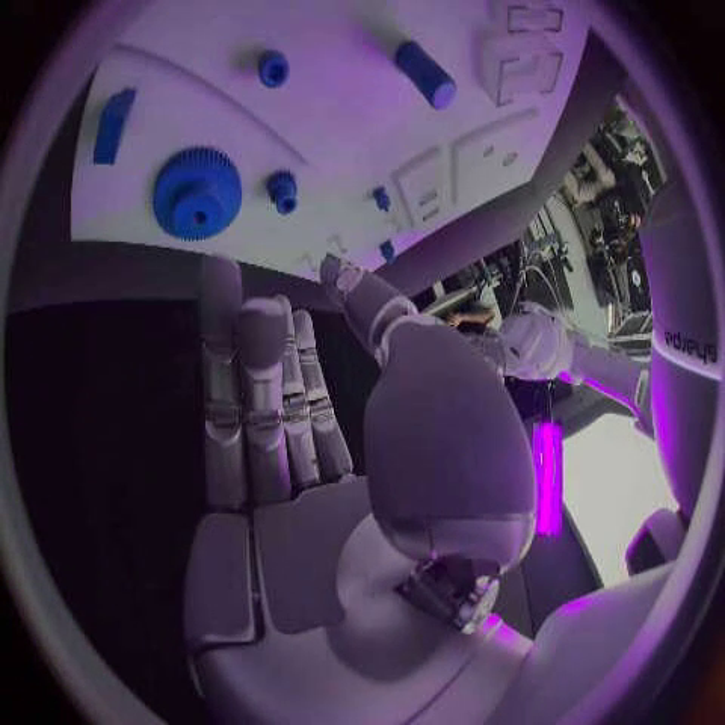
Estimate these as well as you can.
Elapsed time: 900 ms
Now determine: the point at (225, 200) or the point at (399, 188), which is farther from the camera? Answer: The point at (399, 188).
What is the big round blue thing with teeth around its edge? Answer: It is a gear.
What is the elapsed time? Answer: The elapsed time is 900 ms.
Can you estimate how far the point at (249, 221) is from the blue gear at (198, 191) (centimetres)? Answer: Approx. 6.5 cm.
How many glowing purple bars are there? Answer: There is one glowing purple bar.
what depth is the blue gear at (198, 191) at
I need it in centimetres. Answer: Approx. 8.0 cm.
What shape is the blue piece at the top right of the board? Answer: It is a cylinder.
